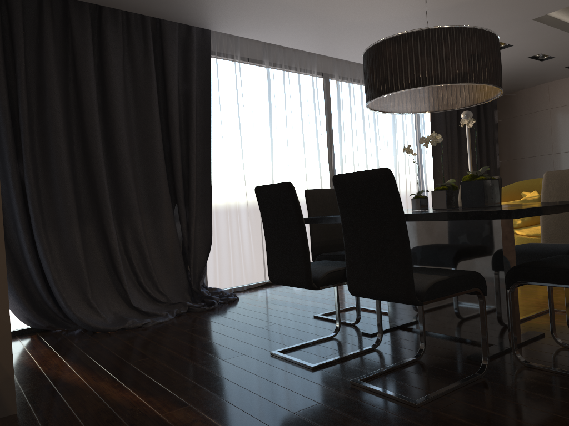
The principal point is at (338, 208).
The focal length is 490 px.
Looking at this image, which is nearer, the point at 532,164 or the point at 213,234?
the point at 213,234

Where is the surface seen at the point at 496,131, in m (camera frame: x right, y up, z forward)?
(2.72, 1.31, 8.40)

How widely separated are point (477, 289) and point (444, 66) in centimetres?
115

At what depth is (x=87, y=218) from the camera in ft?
12.7

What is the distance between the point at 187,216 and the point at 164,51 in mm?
1506

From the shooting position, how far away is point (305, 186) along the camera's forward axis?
5.72m

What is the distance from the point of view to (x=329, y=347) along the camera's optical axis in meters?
2.85

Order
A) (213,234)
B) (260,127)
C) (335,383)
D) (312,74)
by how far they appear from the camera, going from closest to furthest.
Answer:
(335,383)
(213,234)
(260,127)
(312,74)

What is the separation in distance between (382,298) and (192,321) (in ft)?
7.23

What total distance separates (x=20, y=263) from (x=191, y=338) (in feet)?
4.95

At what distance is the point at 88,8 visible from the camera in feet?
12.8

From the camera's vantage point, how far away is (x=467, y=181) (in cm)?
268

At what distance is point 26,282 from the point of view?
3665mm

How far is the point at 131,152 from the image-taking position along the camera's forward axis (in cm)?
418

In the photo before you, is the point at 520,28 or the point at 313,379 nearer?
the point at 313,379

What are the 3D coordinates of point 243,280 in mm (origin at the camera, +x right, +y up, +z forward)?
(-989, -751, 5073)

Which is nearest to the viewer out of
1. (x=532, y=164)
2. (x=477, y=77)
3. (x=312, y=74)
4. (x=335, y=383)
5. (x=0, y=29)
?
(x=335, y=383)

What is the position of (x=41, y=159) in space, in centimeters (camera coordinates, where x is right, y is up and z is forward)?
(-223, 37, 368)

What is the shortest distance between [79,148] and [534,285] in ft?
13.1

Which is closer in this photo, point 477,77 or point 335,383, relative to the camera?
point 335,383

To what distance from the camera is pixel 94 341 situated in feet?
11.1

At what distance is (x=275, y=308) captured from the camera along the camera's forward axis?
410 cm

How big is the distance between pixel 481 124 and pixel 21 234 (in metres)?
6.61
